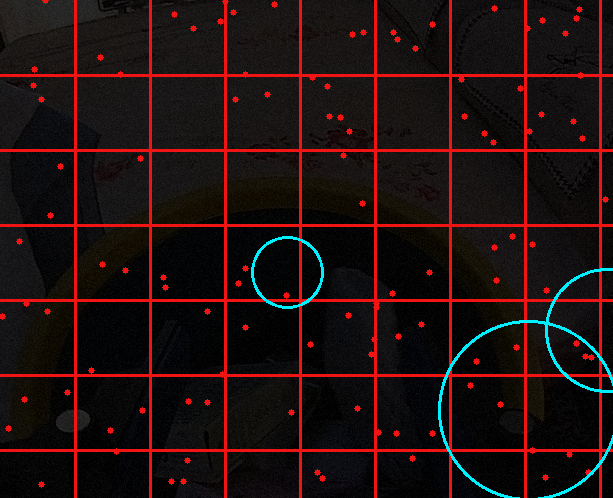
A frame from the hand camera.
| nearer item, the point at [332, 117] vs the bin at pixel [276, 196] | The bin at pixel [276, 196] |
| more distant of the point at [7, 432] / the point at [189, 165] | The point at [189, 165] |
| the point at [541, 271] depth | 78.3 centimeters |
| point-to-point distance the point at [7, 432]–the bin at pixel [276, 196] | 18.8 centimeters |
